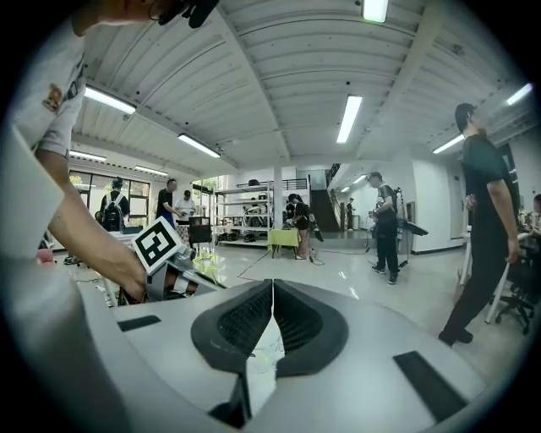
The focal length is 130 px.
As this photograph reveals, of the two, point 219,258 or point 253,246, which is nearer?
point 219,258

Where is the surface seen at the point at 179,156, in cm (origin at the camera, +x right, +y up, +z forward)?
(-288.7, 186.4, 326.4)

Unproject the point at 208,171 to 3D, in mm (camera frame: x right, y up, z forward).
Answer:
(-2532, 1767, 4619)

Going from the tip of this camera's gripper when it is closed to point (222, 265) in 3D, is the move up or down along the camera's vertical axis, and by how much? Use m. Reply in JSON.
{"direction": "down", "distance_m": 1.014}

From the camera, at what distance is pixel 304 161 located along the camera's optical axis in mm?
3902

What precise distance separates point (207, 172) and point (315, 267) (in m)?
4.951

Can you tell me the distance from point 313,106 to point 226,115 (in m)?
1.646

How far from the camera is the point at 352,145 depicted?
118.48 inches

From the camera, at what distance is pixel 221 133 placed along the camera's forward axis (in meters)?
2.572

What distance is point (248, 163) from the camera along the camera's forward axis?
4325mm

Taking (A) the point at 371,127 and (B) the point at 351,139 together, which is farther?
(B) the point at 351,139

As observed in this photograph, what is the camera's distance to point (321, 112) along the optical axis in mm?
1968

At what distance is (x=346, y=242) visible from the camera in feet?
12.600

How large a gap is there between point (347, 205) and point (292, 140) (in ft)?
14.972

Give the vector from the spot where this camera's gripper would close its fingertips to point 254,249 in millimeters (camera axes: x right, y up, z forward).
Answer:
(-532, -972, 3609)

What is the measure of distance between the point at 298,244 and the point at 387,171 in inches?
154.21

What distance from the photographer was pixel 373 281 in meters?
1.667

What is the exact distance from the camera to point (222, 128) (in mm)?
2429

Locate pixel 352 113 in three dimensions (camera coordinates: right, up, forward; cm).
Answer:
(122.5, 156.3, 145.3)

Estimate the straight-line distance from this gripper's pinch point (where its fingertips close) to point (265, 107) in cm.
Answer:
245.0

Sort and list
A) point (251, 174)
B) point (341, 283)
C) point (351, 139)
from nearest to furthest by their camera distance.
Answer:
1. point (341, 283)
2. point (351, 139)
3. point (251, 174)

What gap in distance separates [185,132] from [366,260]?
5134 millimetres

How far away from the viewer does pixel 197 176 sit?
458.4cm

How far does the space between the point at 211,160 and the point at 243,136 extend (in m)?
1.693

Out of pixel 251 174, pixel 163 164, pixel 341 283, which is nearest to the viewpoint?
pixel 341 283

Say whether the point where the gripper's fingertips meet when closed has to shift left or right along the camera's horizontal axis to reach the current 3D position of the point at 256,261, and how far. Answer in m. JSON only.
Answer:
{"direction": "left", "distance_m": 0.353}

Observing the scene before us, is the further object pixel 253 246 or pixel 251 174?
pixel 251 174
